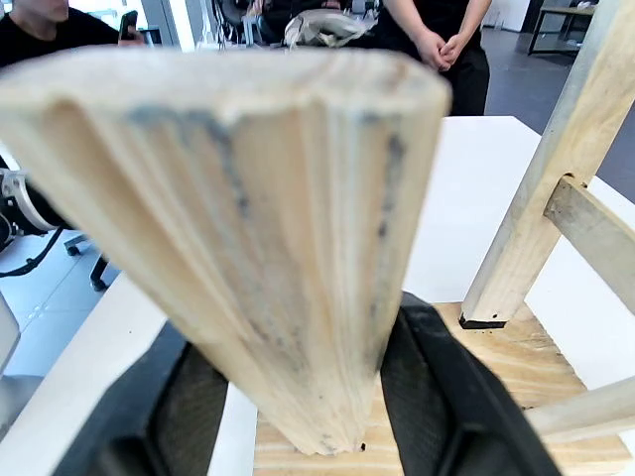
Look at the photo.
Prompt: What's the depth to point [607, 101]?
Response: approximately 12.5 cm

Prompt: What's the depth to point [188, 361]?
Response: approximately 6.0 cm

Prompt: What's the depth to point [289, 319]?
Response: approximately 6.0 cm

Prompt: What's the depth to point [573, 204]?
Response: approximately 14.4 cm

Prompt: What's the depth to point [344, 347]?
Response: approximately 6.8 cm

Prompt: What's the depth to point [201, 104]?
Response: approximately 4.2 cm

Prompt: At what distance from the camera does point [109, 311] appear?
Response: approximately 31.2 cm

